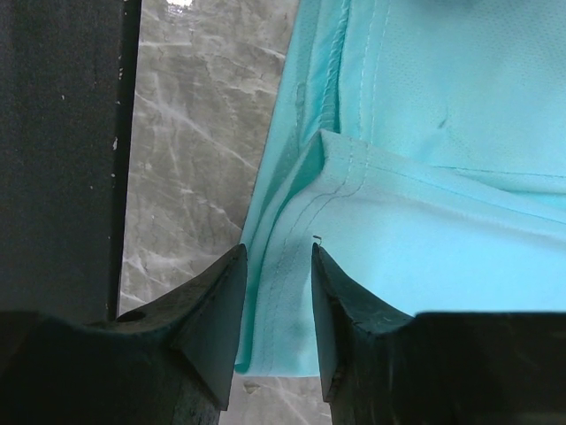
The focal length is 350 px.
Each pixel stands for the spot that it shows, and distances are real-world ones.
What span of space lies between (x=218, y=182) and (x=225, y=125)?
0.024 metres

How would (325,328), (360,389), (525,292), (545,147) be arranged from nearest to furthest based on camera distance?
(360,389) < (325,328) < (545,147) < (525,292)

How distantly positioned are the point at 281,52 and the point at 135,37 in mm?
53

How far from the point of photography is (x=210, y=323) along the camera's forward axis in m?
0.089

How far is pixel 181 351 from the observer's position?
0.216ft

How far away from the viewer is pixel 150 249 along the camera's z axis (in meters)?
0.155

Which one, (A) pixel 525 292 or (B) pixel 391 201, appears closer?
(B) pixel 391 201

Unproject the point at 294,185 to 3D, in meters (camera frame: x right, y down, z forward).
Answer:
(0.002, -0.010, 0.142)

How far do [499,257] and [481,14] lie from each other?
10.7 cm

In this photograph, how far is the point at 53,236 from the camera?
0.479 ft

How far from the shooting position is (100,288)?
0.158m

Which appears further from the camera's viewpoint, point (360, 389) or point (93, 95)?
point (93, 95)

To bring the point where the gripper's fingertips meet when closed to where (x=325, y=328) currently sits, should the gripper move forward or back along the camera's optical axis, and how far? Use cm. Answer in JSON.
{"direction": "back", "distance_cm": 5.5}

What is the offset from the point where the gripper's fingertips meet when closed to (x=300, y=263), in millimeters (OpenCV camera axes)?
(10, 5, 8)

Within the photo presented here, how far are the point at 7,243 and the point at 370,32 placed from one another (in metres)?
0.169

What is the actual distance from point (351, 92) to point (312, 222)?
2.16 inches

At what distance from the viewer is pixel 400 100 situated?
0.448 ft

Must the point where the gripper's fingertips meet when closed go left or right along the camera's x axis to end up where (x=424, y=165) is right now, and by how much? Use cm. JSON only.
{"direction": "right", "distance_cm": 6.1}

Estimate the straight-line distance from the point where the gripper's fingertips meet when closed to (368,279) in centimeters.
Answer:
4.8

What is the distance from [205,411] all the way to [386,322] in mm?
51

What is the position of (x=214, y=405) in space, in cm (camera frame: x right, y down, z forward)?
(-2.1, 5.3, 9.4)

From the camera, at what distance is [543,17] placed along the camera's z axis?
0.425ft

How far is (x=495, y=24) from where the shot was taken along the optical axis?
0.129 metres

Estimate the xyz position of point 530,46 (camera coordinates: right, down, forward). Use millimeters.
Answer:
(93, -63, 133)

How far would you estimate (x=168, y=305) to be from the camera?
8.4cm

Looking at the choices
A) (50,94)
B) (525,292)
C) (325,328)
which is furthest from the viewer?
(525,292)

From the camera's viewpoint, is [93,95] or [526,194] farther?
[526,194]
